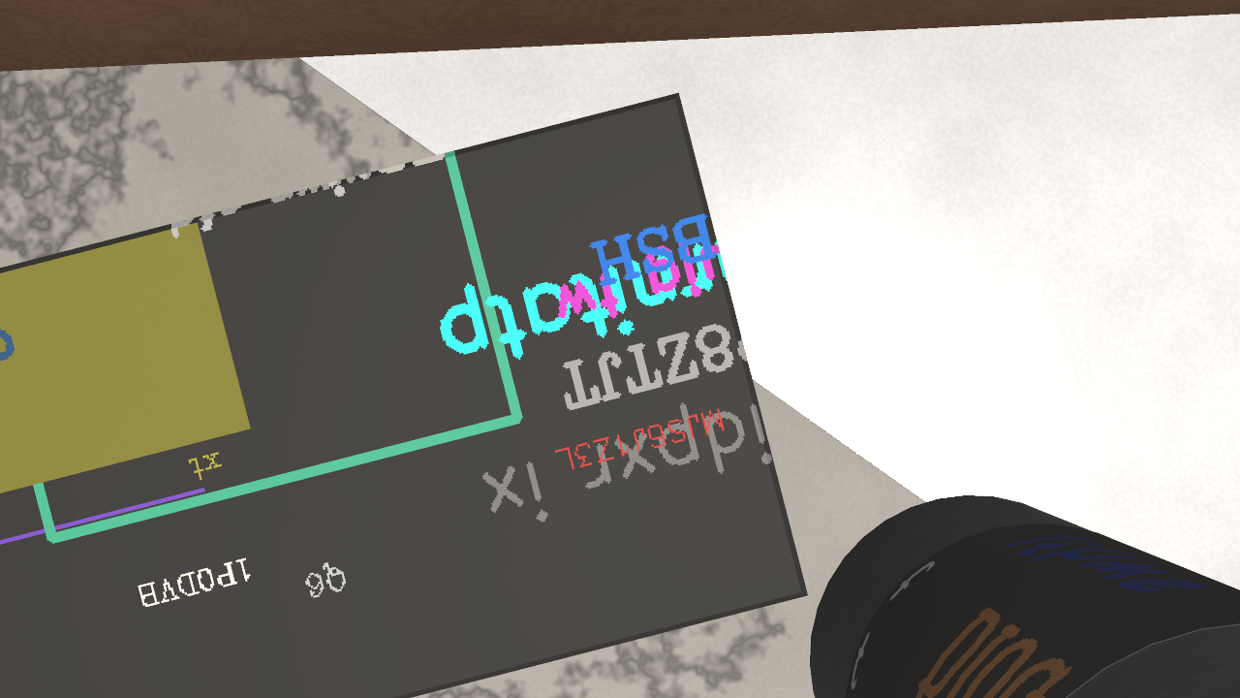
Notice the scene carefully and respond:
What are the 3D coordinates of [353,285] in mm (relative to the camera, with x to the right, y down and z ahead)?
(-35, -8, 179)

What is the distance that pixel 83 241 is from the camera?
0.257 metres

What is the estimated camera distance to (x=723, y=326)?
0.179 m

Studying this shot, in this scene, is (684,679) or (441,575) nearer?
(441,575)

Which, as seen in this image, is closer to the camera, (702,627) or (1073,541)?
(1073,541)

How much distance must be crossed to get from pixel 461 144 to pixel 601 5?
43 mm

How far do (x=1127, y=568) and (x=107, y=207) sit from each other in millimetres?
188

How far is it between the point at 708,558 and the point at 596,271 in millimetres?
40

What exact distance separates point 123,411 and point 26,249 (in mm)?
93

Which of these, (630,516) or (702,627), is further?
(702,627)

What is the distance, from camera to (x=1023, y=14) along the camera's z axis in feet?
0.805

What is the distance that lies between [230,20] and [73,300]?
0.065 metres

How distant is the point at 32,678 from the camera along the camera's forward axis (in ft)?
0.590

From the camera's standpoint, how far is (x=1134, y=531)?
0.833 ft

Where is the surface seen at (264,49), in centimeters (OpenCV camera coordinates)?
(-6.3, -5.3, 24.6)

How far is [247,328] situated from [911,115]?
0.132 meters

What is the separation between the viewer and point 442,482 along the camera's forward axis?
0.180 metres

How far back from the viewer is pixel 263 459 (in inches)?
7.07

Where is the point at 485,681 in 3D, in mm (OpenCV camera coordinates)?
(-25, 62, 257)

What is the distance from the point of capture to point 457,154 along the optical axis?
17.9 cm

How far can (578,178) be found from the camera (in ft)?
0.589
